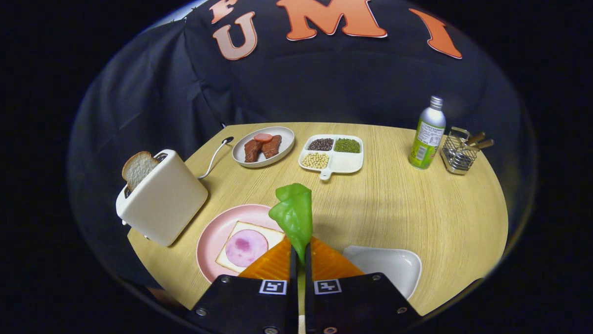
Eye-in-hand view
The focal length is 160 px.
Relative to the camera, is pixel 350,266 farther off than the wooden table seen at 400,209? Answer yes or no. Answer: No
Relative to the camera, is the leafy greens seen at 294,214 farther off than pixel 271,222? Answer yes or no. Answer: No
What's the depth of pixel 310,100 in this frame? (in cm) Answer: Its depth is about 64.9 cm.
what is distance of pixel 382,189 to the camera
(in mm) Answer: That's 296 mm.
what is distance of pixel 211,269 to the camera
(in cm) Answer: 20.5 cm from the camera.
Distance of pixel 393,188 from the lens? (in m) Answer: Its depth is about 0.289 m.
